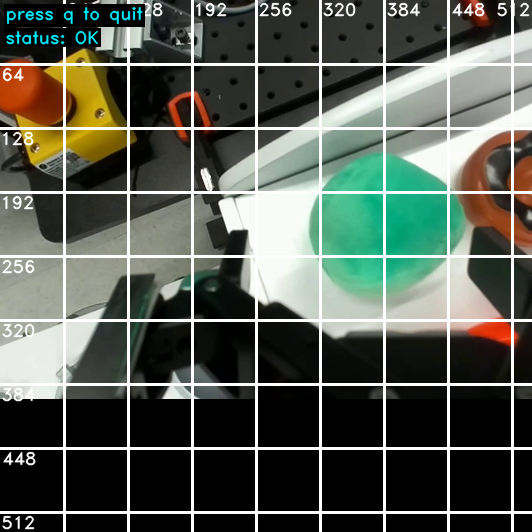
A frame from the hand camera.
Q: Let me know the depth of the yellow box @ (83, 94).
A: approx. 31.0 centimetres
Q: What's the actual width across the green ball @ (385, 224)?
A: approx. 6.3 centimetres
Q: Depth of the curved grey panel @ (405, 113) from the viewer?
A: approx. 20.3 centimetres
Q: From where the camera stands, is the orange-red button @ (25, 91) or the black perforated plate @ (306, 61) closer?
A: the orange-red button
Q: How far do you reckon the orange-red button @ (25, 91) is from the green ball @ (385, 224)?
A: approx. 24.9 centimetres
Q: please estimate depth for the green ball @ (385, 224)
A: approx. 16.1 centimetres
